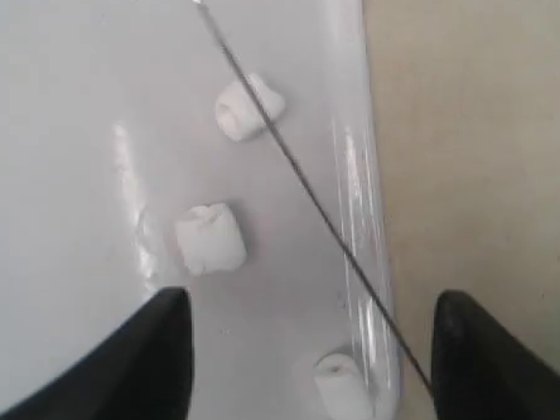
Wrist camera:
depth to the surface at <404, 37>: 13.1 inches
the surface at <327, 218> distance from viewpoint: 11.5 inches
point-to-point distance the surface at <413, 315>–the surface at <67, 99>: 7.7 inches
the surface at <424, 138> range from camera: 13.2 inches
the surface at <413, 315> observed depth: 12.6 inches
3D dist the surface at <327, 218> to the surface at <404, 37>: 4.5 inches
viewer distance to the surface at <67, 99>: 9.2 inches
